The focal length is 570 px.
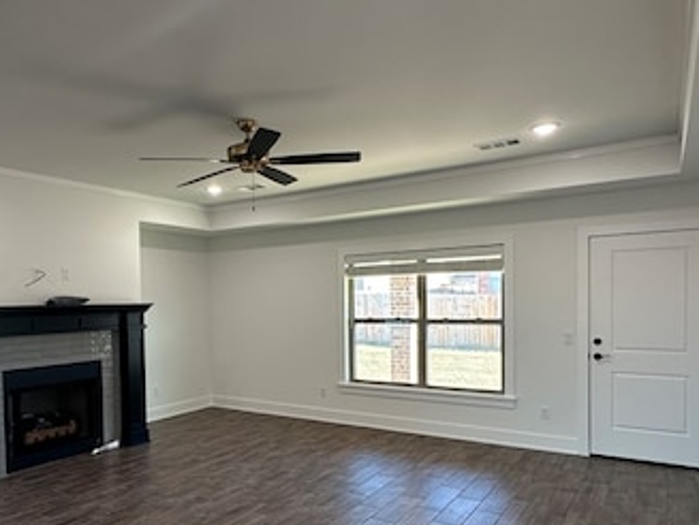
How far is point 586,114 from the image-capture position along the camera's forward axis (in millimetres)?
4240

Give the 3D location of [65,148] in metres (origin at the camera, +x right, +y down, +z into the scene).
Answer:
(-2.20, -0.88, 4.18)

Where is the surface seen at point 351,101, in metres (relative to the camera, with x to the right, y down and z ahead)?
(-0.02, -0.97, 3.63)

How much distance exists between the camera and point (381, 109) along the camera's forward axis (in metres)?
3.84

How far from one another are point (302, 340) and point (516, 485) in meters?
3.25

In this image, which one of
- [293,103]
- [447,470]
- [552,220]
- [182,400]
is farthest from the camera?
[182,400]

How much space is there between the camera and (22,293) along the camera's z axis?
4.80 m

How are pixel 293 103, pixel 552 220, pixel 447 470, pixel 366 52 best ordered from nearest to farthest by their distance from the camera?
pixel 366 52 < pixel 293 103 < pixel 447 470 < pixel 552 220

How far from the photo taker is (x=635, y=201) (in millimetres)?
5529

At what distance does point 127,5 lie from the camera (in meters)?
2.29

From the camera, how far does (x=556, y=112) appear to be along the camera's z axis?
4.14 metres

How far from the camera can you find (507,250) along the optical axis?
6018 mm

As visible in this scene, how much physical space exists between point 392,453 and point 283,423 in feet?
5.69

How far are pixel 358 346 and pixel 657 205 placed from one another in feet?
10.7

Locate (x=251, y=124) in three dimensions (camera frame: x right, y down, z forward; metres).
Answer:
(-0.68, -0.90, 3.80)

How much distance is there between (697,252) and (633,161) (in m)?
0.98

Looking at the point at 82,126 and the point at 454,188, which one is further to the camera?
the point at 454,188

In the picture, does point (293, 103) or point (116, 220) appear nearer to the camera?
point (293, 103)

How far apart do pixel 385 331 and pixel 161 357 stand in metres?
2.87

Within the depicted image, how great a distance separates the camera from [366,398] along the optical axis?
6652 mm

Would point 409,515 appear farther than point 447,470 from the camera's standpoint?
No

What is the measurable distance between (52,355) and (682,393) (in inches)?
222

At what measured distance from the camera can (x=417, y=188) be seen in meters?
5.91
